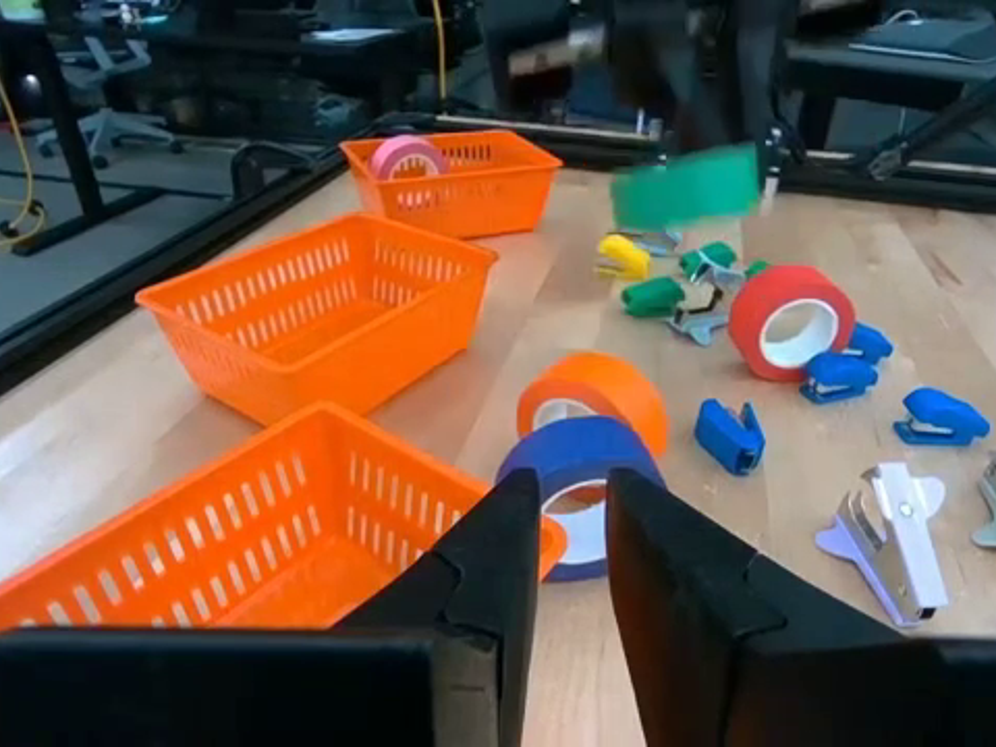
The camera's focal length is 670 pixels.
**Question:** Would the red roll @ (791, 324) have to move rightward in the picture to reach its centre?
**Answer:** no

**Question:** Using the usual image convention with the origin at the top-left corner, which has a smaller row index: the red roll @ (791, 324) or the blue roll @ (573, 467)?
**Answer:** the red roll

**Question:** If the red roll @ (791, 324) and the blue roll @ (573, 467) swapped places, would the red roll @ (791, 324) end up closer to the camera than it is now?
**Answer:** yes

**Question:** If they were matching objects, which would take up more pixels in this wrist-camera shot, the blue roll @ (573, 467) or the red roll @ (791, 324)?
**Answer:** the blue roll

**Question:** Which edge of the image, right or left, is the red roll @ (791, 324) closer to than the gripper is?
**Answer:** right

